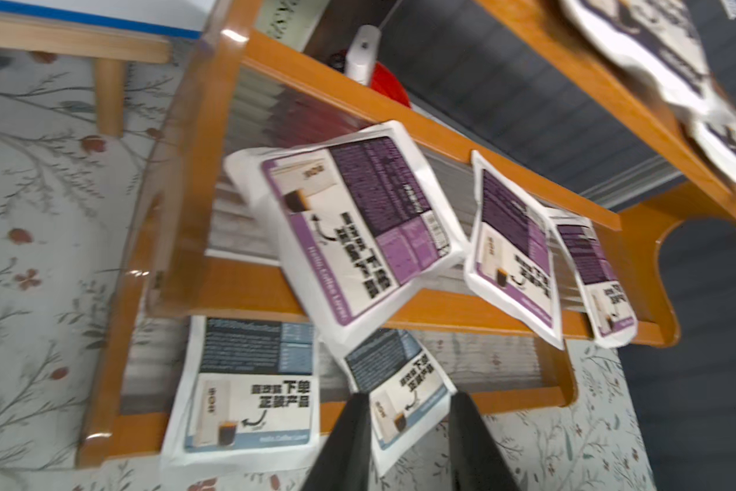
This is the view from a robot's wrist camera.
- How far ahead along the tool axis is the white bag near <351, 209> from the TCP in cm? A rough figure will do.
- To be level with the white bag near <351, 209>, the gripper must still advance 11 centimetres.
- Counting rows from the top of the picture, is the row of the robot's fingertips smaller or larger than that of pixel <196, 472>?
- The row number is smaller for the robot's fingertips.
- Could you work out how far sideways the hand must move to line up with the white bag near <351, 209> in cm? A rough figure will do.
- The arm's lateral step to align the jaws with the white bag near <351, 209> is 3 centimetres left.
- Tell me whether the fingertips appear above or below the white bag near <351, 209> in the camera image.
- In the camera image, the fingertips are below the white bag near <351, 209>.
